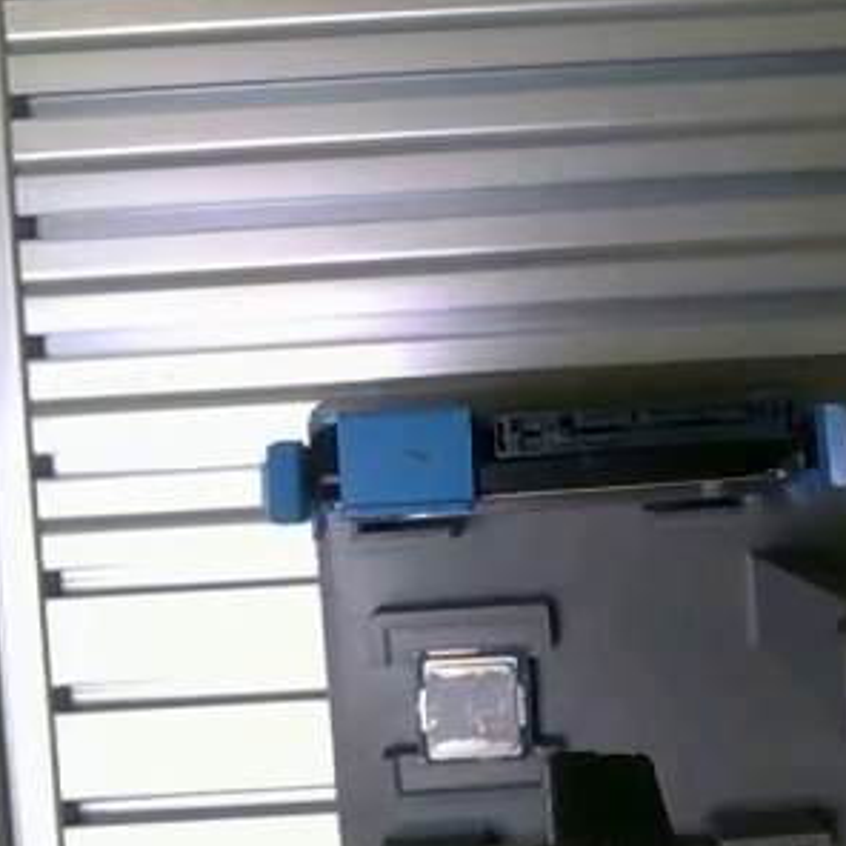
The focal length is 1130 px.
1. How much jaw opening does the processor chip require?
3.5cm
